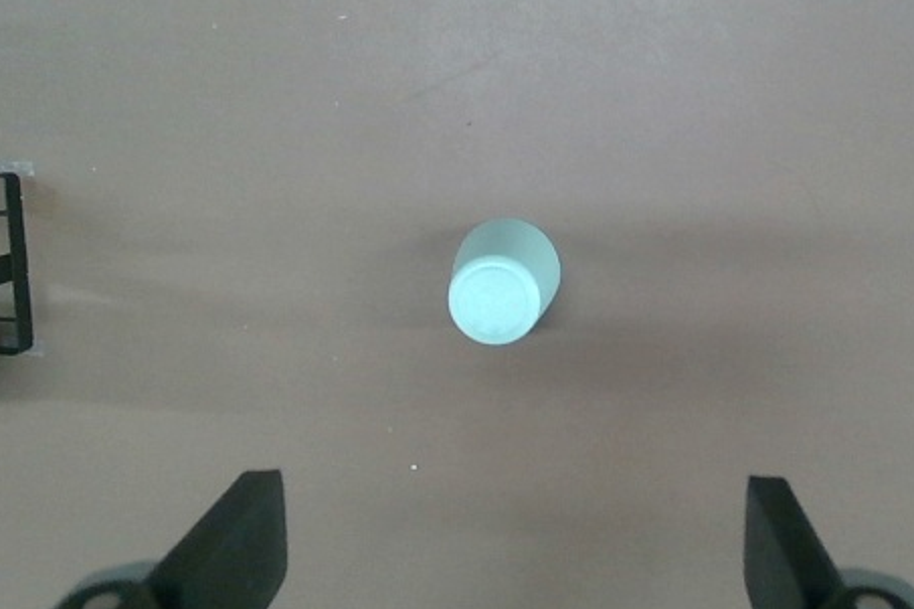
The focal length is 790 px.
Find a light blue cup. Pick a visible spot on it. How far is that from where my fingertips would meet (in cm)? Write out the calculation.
Where the fingertips would meet: pixel (523, 494), depth: about 16.4 cm
Light blue cup: pixel (504, 282), depth: about 47.3 cm
Forward = object depth - fingertip depth = 47.3 - 16.4 = 30.9 cm
Right of the fingertips: about -3.2 cm
Down from the fingertips: about -1.6 cm
Straight-line distance = sqrt(forward^2 + right^2 + down^2) = sqrt(30.9^2 + (-3.2)^2 + (-1.6)^2) = 31.1 cm
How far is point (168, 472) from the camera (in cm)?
58.1
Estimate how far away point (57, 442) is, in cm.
57.9
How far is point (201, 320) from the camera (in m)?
0.564
